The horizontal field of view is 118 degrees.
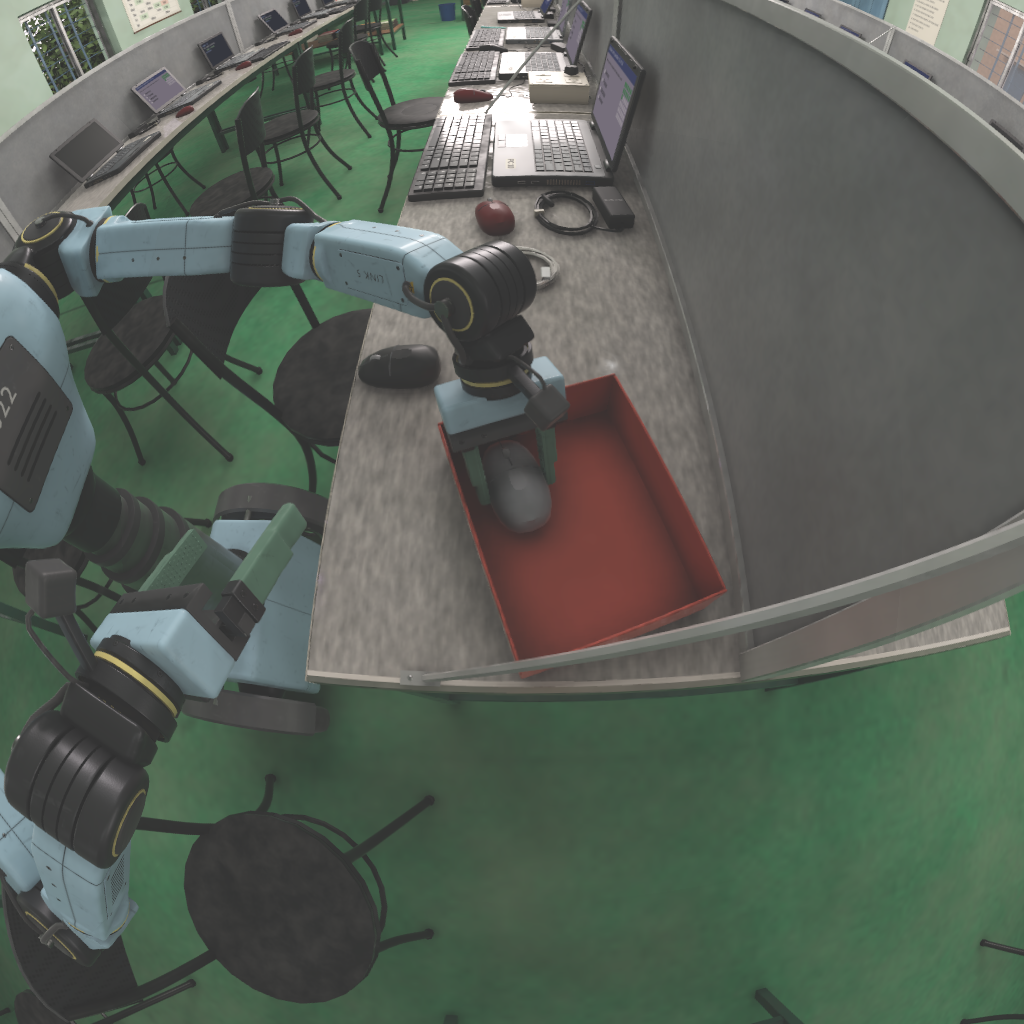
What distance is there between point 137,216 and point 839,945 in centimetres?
273.6

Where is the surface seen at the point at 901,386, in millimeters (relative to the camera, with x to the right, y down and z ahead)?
(234, -75, 228)

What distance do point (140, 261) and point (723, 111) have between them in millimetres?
685

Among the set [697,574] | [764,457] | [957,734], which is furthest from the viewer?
[957,734]

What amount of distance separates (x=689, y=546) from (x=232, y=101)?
6231 mm

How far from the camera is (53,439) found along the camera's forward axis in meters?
0.382

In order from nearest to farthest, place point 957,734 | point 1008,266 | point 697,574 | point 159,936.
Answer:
point 1008,266
point 697,574
point 159,936
point 957,734

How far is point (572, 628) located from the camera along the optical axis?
0.477 metres

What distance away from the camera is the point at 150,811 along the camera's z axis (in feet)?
3.296

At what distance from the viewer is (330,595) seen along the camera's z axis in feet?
1.639

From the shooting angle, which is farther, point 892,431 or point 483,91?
point 483,91

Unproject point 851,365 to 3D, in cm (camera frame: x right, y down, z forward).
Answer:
(23.6, -10.2, 27.9)

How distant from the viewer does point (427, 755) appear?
3.629 ft

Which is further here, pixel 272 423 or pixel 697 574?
pixel 272 423

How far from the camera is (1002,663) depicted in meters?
1.073

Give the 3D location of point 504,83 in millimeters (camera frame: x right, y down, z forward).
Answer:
(-23, -1302, 1117)

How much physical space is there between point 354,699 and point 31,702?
1.373 meters

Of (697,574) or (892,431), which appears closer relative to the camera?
(892,431)

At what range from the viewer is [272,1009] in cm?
76.5

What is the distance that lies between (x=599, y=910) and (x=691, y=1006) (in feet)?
1.433

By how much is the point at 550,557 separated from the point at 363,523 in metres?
0.208

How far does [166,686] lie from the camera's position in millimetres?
218

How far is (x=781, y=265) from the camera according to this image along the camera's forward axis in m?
0.358
